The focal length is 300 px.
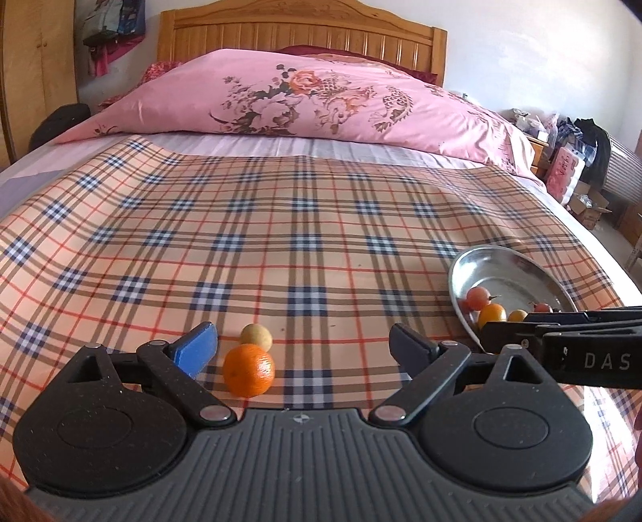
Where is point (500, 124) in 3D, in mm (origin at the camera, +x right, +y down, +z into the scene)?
(769, -511, 911)

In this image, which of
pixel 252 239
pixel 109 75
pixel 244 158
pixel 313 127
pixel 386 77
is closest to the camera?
pixel 252 239

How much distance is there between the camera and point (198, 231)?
1.297 feet

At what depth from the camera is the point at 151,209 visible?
0.437 meters

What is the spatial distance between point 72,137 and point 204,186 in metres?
0.736

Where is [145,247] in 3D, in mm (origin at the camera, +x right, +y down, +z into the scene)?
(-211, -10, 356)

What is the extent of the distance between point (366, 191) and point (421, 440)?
476 mm

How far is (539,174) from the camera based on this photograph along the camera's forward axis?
1.840 metres

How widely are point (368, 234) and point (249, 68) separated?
64.9cm

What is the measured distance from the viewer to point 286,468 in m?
0.044

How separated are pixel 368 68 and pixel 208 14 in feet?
4.174

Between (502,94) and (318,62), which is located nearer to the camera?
(318,62)

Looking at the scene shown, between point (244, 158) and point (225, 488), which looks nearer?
point (225, 488)

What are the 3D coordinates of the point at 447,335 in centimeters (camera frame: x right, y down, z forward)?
(14.6, 8.4, 27.4)

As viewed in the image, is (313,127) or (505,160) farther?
(505,160)

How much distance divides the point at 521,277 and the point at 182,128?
0.863 m

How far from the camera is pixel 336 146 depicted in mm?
745

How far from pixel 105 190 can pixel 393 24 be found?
1.975m

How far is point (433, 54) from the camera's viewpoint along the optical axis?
1.550 metres

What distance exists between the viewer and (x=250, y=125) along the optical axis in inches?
29.40

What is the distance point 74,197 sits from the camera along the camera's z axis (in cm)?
37.6

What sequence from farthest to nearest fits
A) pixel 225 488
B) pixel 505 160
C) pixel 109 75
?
1. pixel 109 75
2. pixel 505 160
3. pixel 225 488

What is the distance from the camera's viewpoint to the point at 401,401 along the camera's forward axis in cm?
6.4
